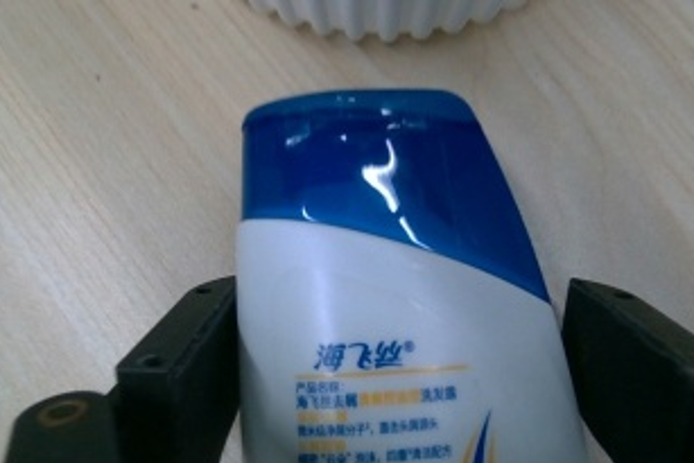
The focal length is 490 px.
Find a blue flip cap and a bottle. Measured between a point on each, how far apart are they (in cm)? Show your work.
Blue flip cap: at (371, 163), depth ≈ 7.7 cm
Bottle: at (412, 430), depth ≈ 7.1 cm
Gap across the image ≈ 4.0 cm
Depth gap = 7.7 − 7.1 = 0.6 cm
Straight-line distance = √(gap across the image² + depth gap²) = √(4.0² + 0.6²) = 4.0 cm
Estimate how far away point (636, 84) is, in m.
0.114
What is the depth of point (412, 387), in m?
0.071
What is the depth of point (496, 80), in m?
0.115
